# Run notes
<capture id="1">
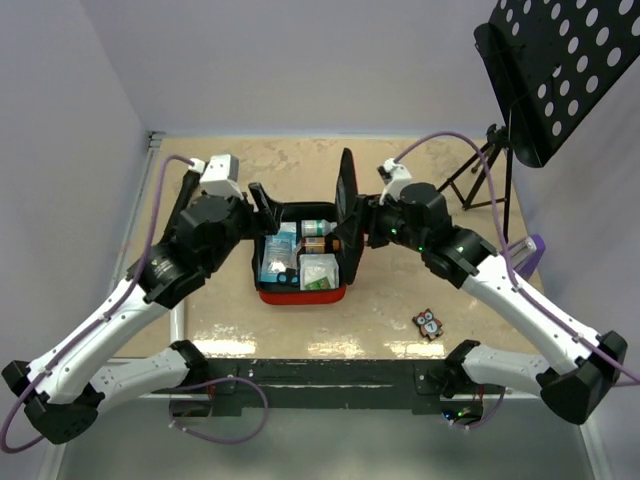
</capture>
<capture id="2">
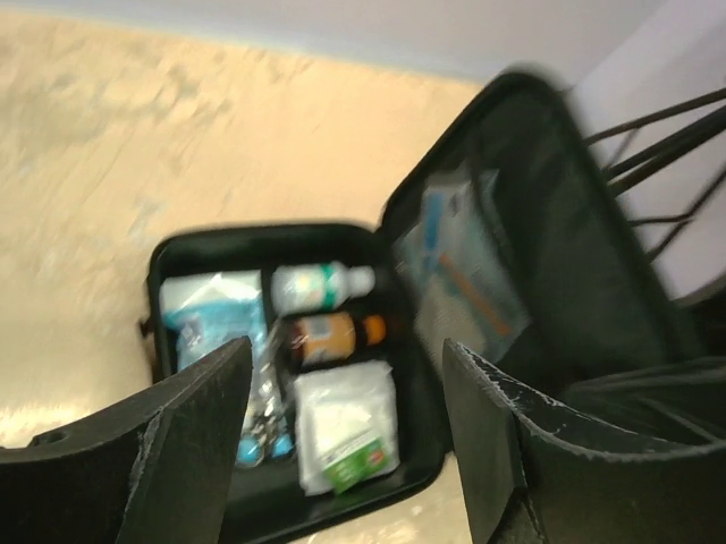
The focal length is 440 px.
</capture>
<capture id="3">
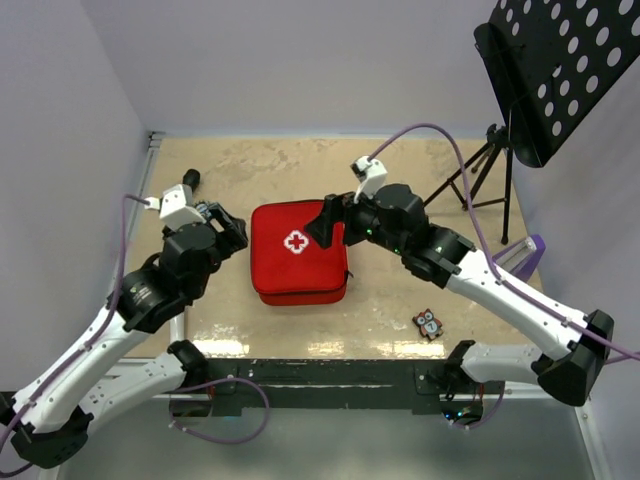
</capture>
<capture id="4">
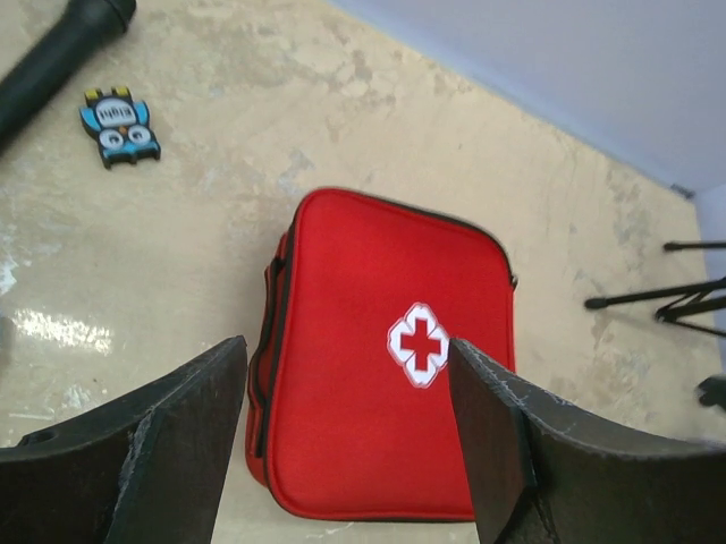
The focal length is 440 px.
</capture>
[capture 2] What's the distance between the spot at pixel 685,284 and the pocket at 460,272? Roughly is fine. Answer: Around 543 mm.
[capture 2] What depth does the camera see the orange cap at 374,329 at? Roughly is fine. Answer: Around 456 mm.
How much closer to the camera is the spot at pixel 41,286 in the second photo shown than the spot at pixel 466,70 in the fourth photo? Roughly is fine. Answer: 261 mm.
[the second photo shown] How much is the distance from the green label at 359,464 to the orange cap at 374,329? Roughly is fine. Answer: Around 130 mm.
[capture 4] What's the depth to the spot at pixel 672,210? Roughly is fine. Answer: Around 795 mm.
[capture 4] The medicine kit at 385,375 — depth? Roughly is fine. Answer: Around 331 mm.
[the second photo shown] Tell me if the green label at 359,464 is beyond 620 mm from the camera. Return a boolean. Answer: False
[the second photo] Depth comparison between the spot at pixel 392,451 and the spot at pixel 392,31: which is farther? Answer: The spot at pixel 392,31.
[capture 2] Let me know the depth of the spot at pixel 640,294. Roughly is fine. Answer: Around 246 mm.
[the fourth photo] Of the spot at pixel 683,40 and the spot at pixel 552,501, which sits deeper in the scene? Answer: The spot at pixel 683,40.
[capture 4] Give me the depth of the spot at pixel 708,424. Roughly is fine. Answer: Around 655 mm.
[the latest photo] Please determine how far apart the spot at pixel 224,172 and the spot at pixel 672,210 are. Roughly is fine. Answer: Around 781 mm.
